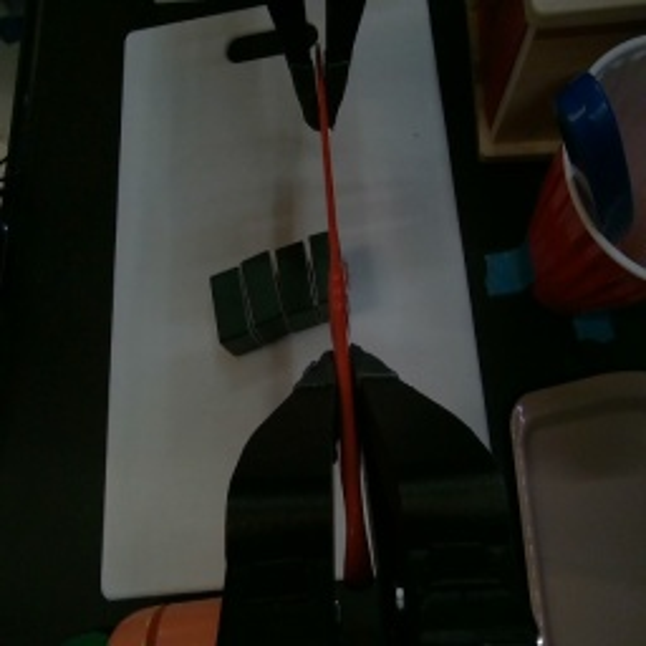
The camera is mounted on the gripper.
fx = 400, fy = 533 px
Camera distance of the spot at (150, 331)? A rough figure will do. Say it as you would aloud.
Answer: Three hundred four millimetres.
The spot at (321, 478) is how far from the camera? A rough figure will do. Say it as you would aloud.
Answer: Seventy-four millimetres.
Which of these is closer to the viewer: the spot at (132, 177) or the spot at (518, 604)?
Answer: The spot at (518, 604).
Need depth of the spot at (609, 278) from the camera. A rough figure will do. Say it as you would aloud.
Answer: Two hundred millimetres.
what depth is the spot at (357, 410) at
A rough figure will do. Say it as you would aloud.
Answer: One hundred ten millimetres.
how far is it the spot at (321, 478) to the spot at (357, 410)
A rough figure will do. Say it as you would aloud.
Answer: Thirty-seven millimetres.
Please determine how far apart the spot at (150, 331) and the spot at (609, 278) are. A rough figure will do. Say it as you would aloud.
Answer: Three hundred millimetres.
